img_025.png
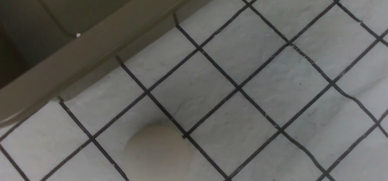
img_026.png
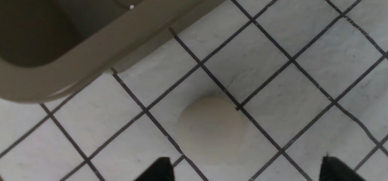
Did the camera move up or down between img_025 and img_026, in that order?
down
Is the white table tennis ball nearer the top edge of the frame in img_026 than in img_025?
yes
